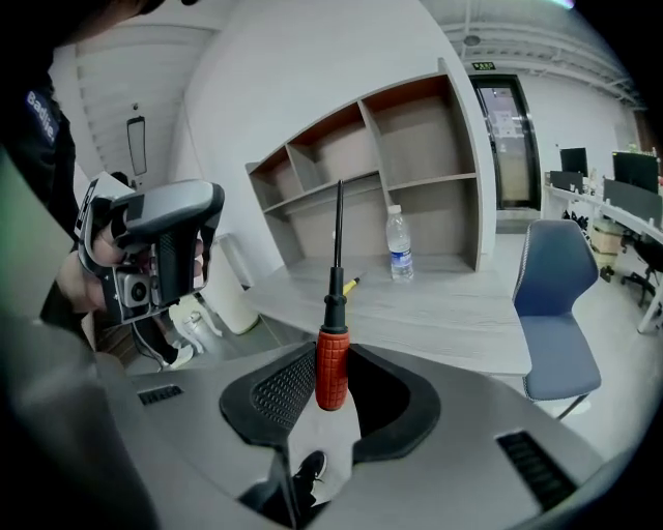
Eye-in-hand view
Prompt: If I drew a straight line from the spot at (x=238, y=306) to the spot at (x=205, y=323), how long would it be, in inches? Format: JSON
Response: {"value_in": 33}

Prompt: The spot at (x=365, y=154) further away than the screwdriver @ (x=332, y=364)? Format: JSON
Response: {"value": true}

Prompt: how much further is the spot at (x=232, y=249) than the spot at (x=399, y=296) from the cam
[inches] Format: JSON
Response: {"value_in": 41}

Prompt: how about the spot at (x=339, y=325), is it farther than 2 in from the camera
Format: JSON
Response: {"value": true}

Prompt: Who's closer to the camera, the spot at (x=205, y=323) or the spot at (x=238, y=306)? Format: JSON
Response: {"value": "spot at (x=238, y=306)"}

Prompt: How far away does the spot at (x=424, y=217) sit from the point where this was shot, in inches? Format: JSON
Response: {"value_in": 19}

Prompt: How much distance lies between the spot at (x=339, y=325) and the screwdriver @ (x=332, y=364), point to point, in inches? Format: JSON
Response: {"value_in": 1}

